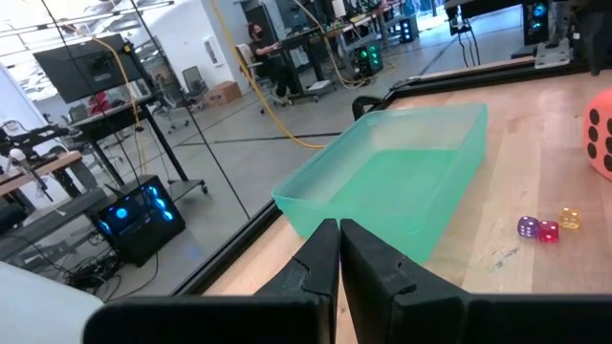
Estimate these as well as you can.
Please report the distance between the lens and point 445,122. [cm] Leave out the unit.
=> 43.6
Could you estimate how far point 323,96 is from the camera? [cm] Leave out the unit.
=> 454.4
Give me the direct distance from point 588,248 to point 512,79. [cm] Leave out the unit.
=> 46.7
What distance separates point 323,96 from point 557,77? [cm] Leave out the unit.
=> 412.4
